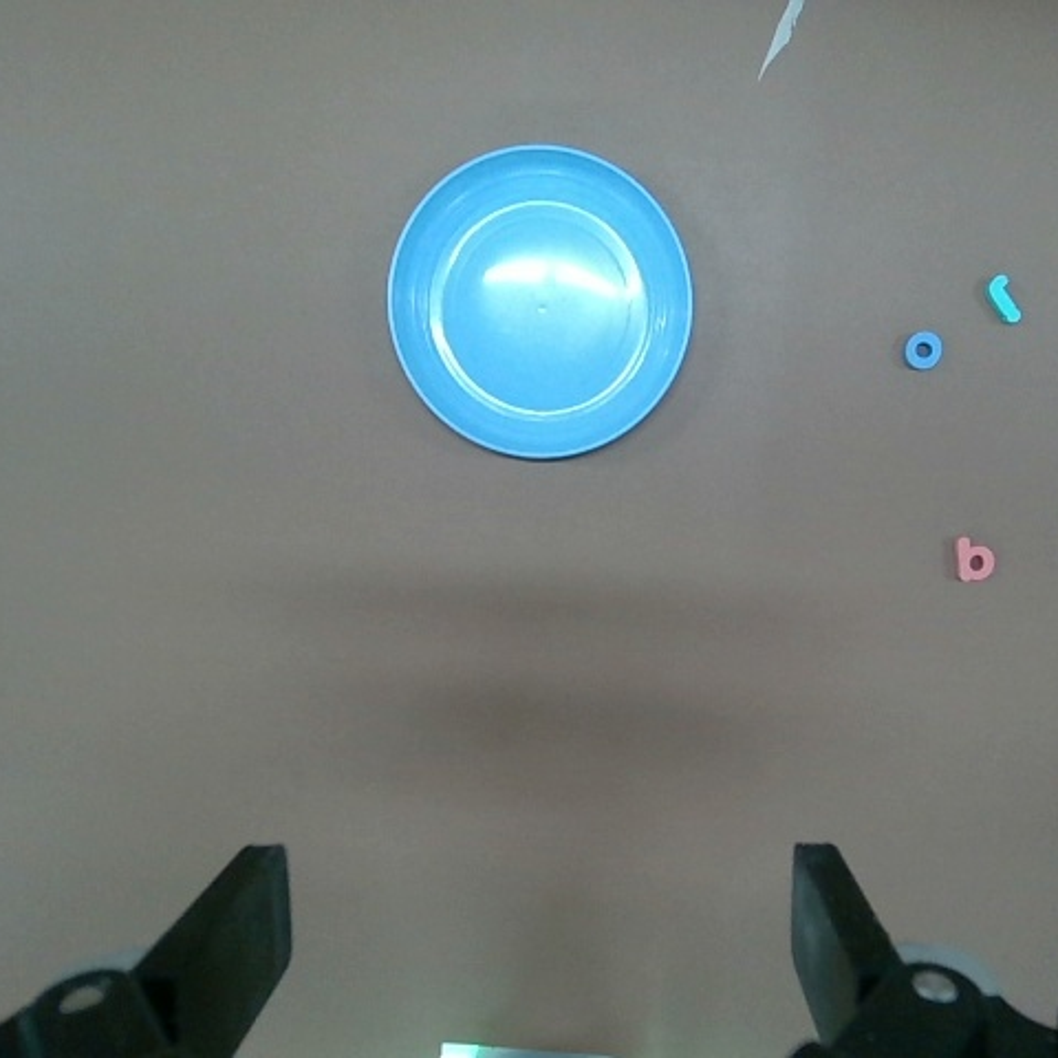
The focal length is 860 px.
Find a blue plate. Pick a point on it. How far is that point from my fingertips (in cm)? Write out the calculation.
Where the fingertips would meet: pixel (543, 861), depth ≈ 16.4 cm
Blue plate: pixel (538, 274), depth ≈ 56.7 cm
Forward = object depth - fingertip depth = 56.7 - 16.4 = 40.3 cm
Right of the fingertips ≈ -2.9 cm
Down from the fingertips ≈ -23.8 cm
Straight-line distance = sqrt(forward^2 + right^2 + down^2) = sqrt(40.3^2 + (-2.9)^2 + (-23.8)^2) = 46.9 cm
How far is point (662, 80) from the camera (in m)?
0.55
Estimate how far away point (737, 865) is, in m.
0.64
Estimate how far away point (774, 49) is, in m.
0.55
